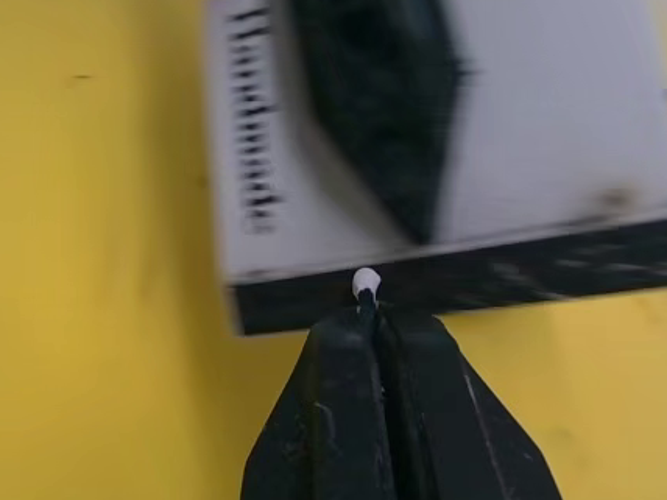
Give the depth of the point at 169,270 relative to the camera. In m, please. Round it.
Roughly 0.19 metres from the viewpoint.

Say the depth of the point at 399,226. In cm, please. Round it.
Depth: 11 centimetres.

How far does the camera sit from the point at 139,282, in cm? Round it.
It's roughly 19 centimetres from the lens.

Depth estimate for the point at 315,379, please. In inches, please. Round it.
About 3 inches.

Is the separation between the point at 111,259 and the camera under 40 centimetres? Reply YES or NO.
YES.

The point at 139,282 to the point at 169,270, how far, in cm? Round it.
The distance is about 1 centimetre.

